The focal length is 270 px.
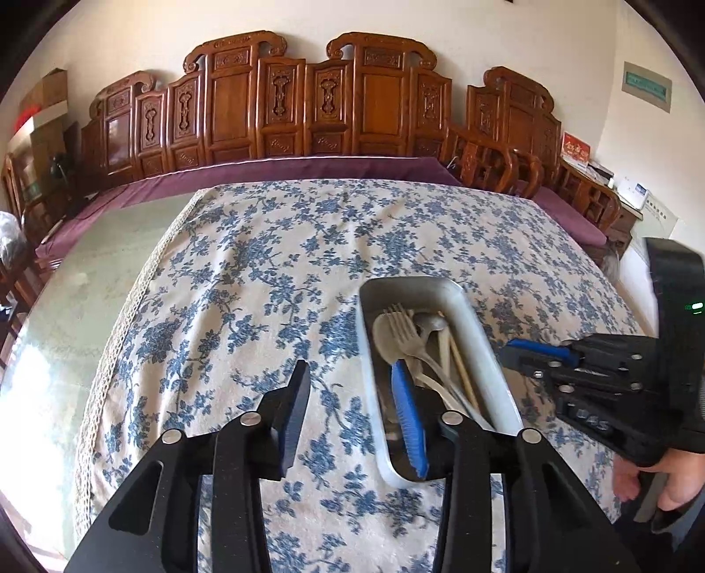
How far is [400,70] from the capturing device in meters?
0.916

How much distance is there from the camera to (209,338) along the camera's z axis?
0.936ft

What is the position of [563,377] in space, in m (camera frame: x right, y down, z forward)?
(0.126, 0.046, 0.120)

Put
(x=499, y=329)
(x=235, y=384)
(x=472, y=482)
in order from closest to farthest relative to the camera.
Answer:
(x=472, y=482) → (x=235, y=384) → (x=499, y=329)

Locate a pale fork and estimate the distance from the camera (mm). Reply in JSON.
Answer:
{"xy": [403, 329], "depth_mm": 279}

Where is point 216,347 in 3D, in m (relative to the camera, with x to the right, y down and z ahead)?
(-0.156, 0.054, 0.280)

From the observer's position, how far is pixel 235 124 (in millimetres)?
984

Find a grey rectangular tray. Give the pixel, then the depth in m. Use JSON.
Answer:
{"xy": [474, 326], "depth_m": 0.266}

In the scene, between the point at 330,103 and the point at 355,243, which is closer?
the point at 355,243

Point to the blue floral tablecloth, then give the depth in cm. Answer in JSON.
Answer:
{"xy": [273, 273], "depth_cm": 36.5}

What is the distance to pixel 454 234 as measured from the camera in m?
0.478

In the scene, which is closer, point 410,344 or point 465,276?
point 410,344

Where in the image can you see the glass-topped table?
(102,273)

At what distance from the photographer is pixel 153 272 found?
355mm

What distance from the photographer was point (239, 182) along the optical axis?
2.878 ft

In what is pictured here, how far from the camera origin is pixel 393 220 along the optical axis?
0.494m

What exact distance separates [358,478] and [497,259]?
1.363ft

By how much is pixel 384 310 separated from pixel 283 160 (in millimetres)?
1020

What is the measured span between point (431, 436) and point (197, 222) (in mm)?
531

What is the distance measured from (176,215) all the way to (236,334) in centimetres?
39.2

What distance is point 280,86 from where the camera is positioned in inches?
36.12
